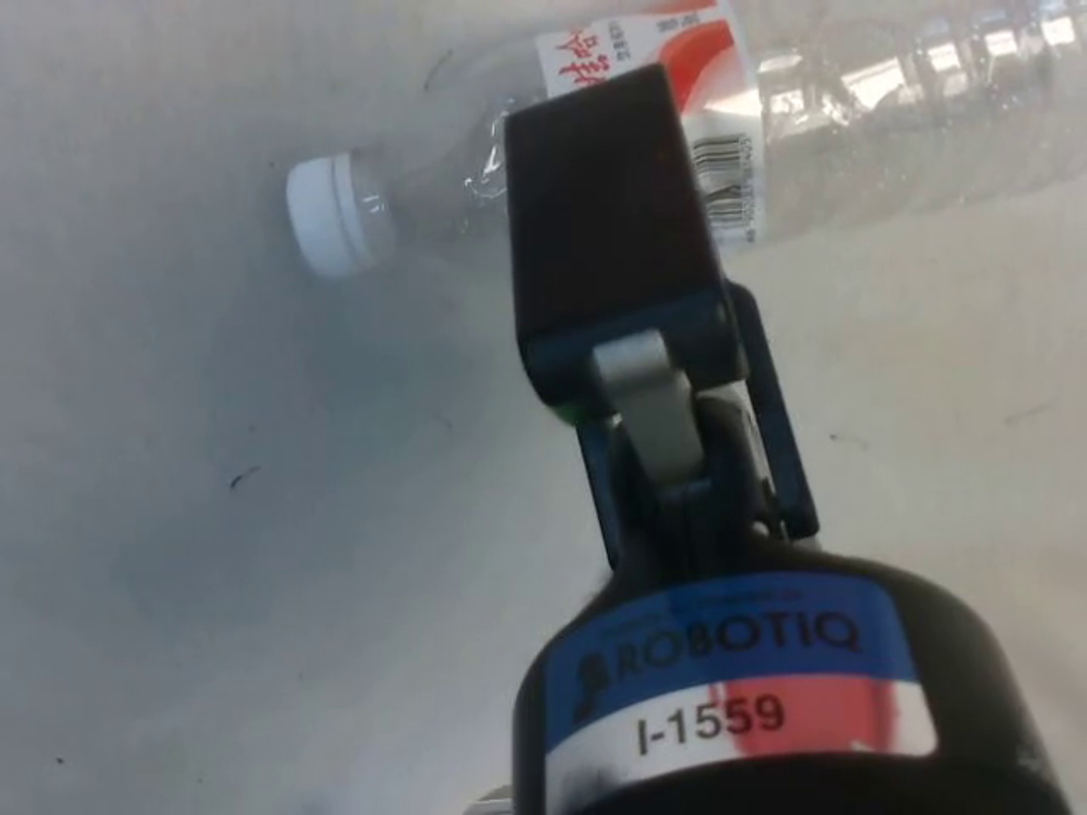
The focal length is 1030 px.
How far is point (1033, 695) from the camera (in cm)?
53.3
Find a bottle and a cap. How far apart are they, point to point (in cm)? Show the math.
Bottle: at (902, 102), depth ≈ 24.7 cm
Cap: at (332, 213), depth ≈ 26.9 cm
Offset across the image ≈ 14.2 cm
Depth offset = 26.9 − 24.7 = 2.2 cm
Straight-line distance = √(offset across the image² + depth offset²) = √(14.2² + 2.2²) = 14.4 cm
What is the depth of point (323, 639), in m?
0.449
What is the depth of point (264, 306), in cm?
33.4
